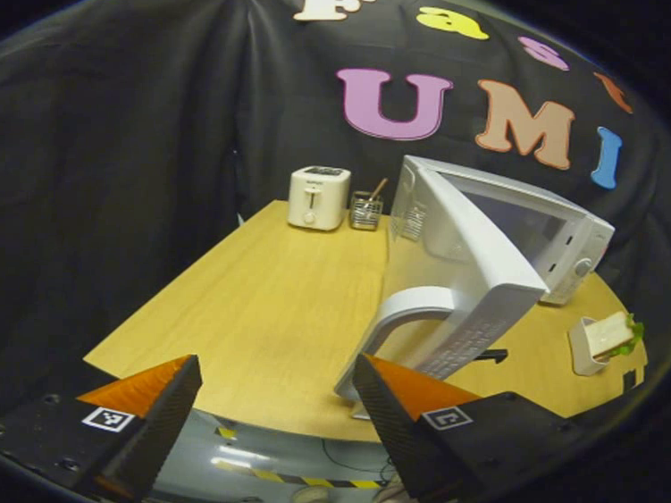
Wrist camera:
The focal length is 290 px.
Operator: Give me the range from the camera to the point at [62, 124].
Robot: approximately 24.7 centimeters
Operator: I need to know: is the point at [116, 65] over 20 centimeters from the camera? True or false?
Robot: true
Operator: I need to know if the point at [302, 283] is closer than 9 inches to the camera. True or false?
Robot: false
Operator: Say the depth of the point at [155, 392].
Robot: approximately 8.3 centimeters
